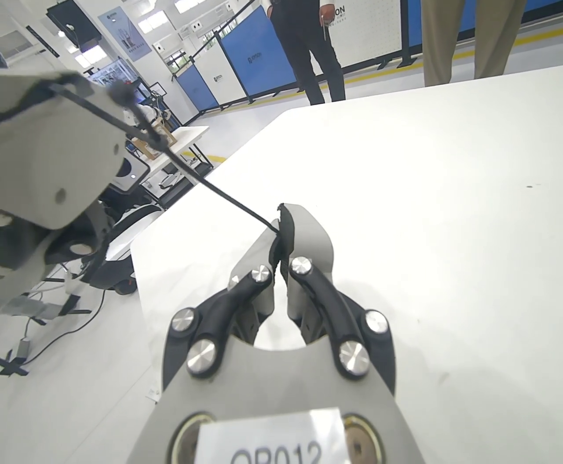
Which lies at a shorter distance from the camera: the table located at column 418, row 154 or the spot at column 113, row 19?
table located at column 418, row 154
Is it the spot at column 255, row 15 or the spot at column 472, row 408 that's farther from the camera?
spot at column 255, row 15
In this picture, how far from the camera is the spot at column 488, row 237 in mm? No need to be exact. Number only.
166
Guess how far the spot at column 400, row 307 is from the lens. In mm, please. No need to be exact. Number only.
160
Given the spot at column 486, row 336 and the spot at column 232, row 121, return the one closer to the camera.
spot at column 486, row 336
